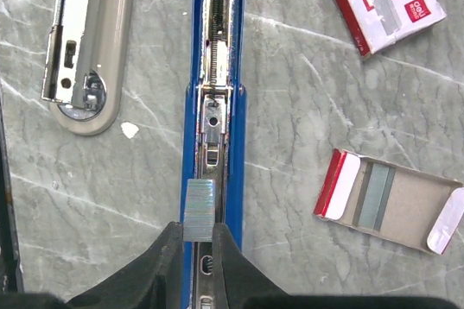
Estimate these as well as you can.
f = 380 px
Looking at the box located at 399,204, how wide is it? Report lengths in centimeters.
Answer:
4.0 cm
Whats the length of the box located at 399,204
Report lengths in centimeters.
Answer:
7.3 cm
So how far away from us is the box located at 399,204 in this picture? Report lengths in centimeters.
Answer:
20.3 cm
